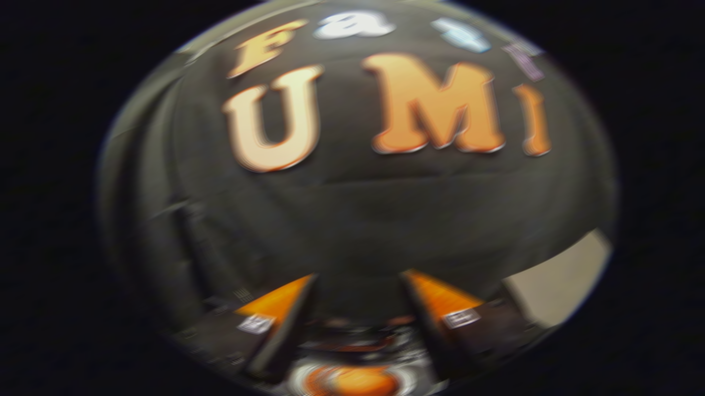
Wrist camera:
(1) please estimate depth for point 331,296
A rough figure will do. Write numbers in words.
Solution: seven hundred eighteen millimetres
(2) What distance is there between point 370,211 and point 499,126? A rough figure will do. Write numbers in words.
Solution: five hundred six millimetres
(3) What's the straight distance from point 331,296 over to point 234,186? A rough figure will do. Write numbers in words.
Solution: six hundred sixty-four millimetres
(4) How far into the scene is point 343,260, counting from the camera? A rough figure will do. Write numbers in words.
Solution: six hundred nine millimetres
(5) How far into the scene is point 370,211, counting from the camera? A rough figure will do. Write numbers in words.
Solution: five hundred fifteen millimetres
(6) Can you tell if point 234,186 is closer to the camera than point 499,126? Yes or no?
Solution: no
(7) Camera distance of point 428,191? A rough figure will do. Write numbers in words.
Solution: four hundred seventy-one millimetres
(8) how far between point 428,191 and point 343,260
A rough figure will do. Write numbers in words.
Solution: three hundred eighty-six millimetres
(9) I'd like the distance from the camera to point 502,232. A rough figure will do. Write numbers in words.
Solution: five hundred three millimetres
